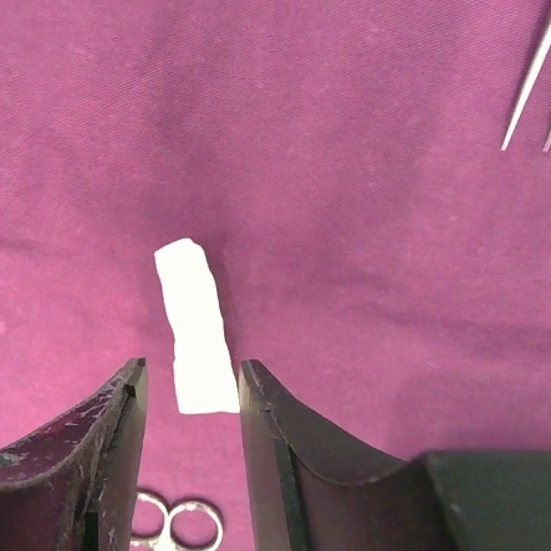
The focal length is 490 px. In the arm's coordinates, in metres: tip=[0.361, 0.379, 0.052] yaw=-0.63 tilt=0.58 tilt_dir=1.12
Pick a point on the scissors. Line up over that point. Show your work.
Scissors: at (163, 544)
Spot straight below the gripper: (204, 337)
Error right in the image ≈ -0.018 m
Error up in the image ≈ -0.102 m
Image right, in the arm's axes = (cos(yaw), sin(yaw)) = (cos(-0.63), sin(-0.63)) = (0.808, -0.589)
Image up, in the arm's axes = (-sin(yaw), cos(yaw)) = (0.589, 0.808)
Move = error right × image right + error up × image up = -0.018 × (0.808, -0.589) + (-0.102) × (0.589, 0.808) = (-0.075, -0.072) m
New position = tip + move = (0.361, 0.379) + (-0.075, -0.072) = (0.286, 0.307) m
Length of the move = √((-0.075)² + (-0.072)²) = 0.104 m
Lined up before the move (within 0.02 m)? 0.104 ≥ 0.02, so no
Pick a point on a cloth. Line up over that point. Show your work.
Cloth: at (11, 149)
Spot straight below the gripper: (204, 337)
Error right in the image ≈ -0.064 m
Error up in the image ≈ 0.064 m
Image right, in the arm's axes = (cos(yaw), sin(yaw)) = (cos(-0.63), sin(-0.63)) = (0.808, -0.589)
Image up, in the arm's axes = (-sin(yaw), cos(yaw)) = (0.589, 0.808)
Move = error right × image right + error up × image up = -0.064 × (0.808, -0.589) + 0.064 × (0.589, 0.808) = (-0.014, 0.089) m
New position = tip + move = (0.361, 0.379) + (-0.014, 0.089) = (0.347, 0.468) m
Length of the move = √((-0.014)² + 0.089²) = 0.090 m
Lined up before the move (within 0.02 m)? 0.090 ≥ 0.02, so no
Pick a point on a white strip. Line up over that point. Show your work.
White strip: at (204, 379)
Spot straight below the gripper: (204, 337)
Error right in the image ≈ 0.001 m
Error up in the image ≈ -0.018 m
Image right, in the arm's axes = (cos(yaw), sin(yaw)) = (cos(-0.63), sin(-0.63)) = (0.808, -0.589)
Image up, in the arm's axes = (-sin(yaw), cos(yaw)) = (0.589, 0.808)
Move = error right × image right + error up × image up = 0.001 × (0.808, -0.589) + (-0.018) × (0.589, 0.808) = (-0.010, -0.015) m
New position = tip + move = (0.361, 0.379) + (-0.010, -0.015) = (0.351, 0.364) m
Length of the move = √((-0.010)² + (-0.015)²) = 0.018 m
Lined up before the move (within 0.02 m)? 0.018 < 0.02, so yes
